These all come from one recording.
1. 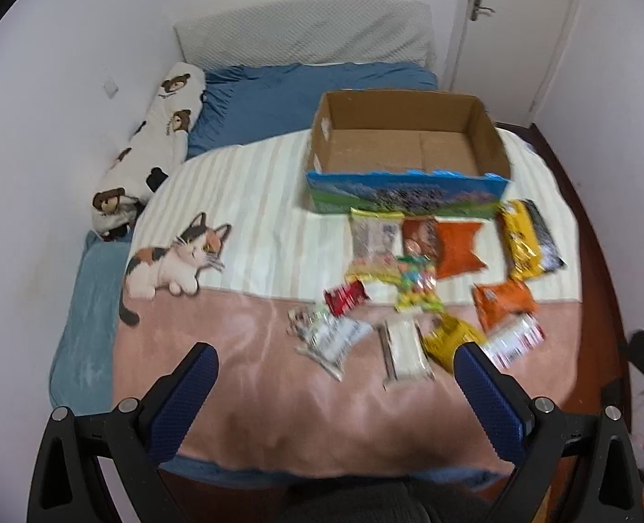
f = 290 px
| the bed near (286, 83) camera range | 132.3 cm |
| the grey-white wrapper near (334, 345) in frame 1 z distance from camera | 40.6 cm |
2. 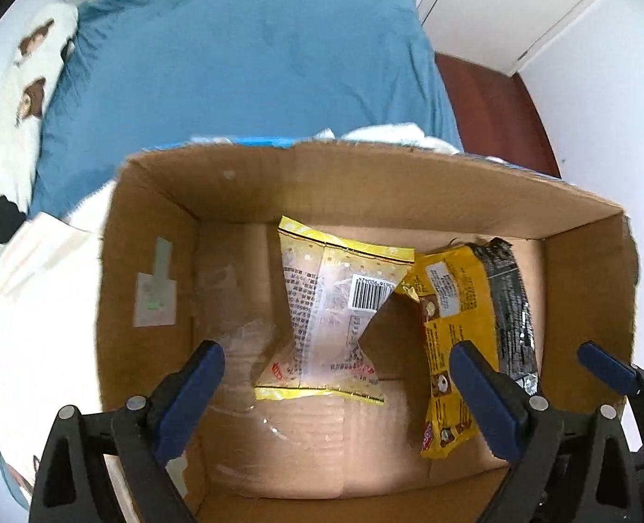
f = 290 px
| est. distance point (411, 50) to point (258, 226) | 72.0 cm |
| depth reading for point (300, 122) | 55.9 cm |
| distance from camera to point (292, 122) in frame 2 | 56.2 cm |
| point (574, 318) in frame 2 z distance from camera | 17.4 cm |
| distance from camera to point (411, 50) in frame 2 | 59.7 cm |
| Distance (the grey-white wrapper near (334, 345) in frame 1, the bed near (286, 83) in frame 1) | 141.4 cm |
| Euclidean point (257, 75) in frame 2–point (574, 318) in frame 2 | 76.6 cm |
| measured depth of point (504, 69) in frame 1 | 131.0 cm |
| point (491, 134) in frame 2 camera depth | 120.9 cm |
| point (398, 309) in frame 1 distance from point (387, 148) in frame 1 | 33.5 cm |
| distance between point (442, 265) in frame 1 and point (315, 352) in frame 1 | 23.7 cm |
